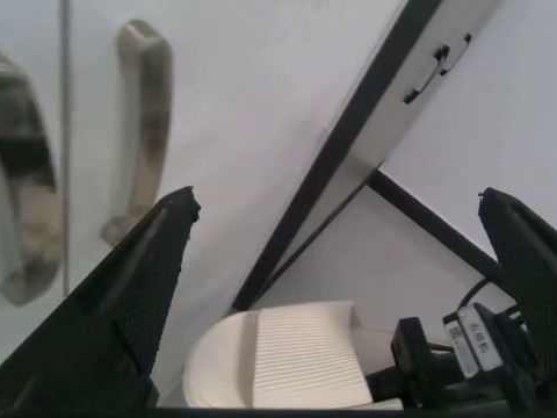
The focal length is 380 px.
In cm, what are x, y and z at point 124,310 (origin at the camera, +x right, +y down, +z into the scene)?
(-3.3, 2.2, 8.3)

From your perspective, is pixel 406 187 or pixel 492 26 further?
pixel 406 187

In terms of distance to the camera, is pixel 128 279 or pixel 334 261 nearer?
pixel 128 279

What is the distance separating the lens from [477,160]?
36.68 inches

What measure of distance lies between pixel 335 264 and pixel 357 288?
89 millimetres

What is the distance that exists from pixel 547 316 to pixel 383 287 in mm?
969

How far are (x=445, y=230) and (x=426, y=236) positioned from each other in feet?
0.286

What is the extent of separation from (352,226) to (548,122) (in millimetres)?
542

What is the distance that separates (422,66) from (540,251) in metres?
0.499

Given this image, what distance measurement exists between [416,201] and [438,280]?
0.778 ft

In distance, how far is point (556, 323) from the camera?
0.083 m

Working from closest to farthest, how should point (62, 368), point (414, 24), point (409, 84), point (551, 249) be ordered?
point (62, 368)
point (551, 249)
point (414, 24)
point (409, 84)

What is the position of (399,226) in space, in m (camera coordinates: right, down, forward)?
(0.373, 0.055, 1.140)

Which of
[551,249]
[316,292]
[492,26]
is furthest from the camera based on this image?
[316,292]

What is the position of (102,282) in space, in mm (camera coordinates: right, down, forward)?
(-40, 17, 89)

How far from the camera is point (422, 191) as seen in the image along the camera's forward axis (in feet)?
3.419

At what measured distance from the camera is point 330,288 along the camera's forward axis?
3.363 feet

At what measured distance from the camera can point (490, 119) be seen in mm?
871

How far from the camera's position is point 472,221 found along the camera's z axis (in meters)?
1.011

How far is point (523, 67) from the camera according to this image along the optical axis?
78.9cm

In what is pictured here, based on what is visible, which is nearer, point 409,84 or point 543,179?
point 409,84

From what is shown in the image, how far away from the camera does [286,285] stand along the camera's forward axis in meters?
1.018

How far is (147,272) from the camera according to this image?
95mm
